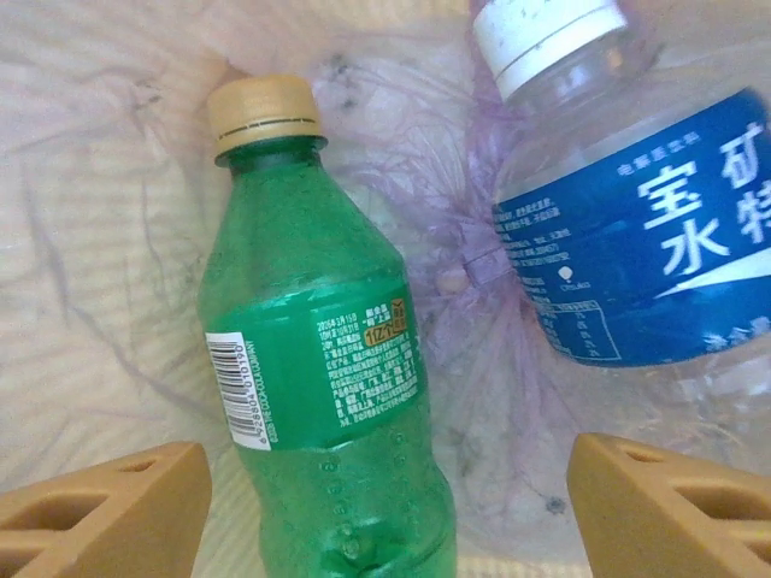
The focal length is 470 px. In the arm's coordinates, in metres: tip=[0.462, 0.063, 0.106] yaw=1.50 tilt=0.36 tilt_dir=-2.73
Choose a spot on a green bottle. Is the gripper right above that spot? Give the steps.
Green bottle: pixel (319, 397)
Spot straight below the gripper: (422, 347)
Error right in the picture ≈ -0.021 m
Error up in the picture ≈ 0.001 m
Picture right, in the arm's axes = (cos(yaw), sin(yaw)) = (cos(1.50), sin(1.50)) = (0.071, 0.997)
Picture up, in the arm's axes = (-sin(yaw), cos(yaw)) = (-0.997, 0.071)
Move = error right × picture right + error up × picture up = -0.021 × (0.071, 0.997) + 0.001 × (-0.997, 0.071) = (-0.002, -0.021) m
Target = tip + move = (0.462, 0.063) + (-0.002, -0.021) = (0.460, 0.042) m
Distance to move = √((-0.002)² + (-0.021)²) = 0.021 m
Lined up (within 0.02 m)? 0.021 ≥ 0.02, so no
